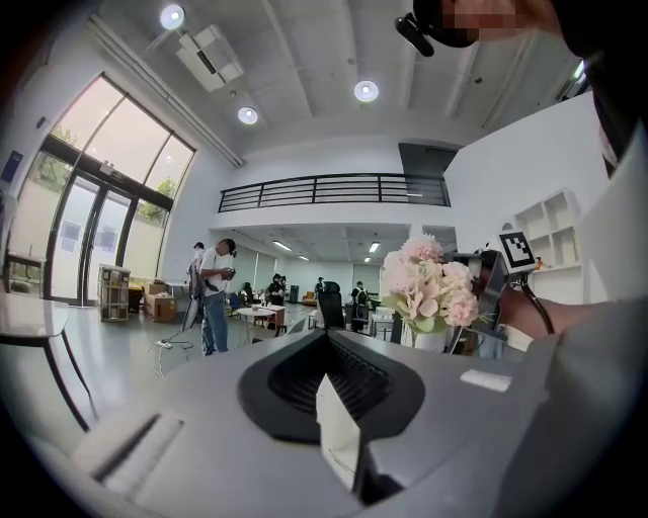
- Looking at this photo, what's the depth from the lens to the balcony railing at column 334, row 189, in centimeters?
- approximately 345.2 cm
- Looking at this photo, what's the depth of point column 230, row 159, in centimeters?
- approximately 409.4 cm
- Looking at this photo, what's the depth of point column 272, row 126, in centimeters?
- approximately 407.2 cm
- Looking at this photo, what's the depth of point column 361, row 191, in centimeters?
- approximately 331.1 cm
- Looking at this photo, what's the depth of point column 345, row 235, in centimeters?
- approximately 409.0 cm
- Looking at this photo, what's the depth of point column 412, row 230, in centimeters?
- approximately 274.6 cm
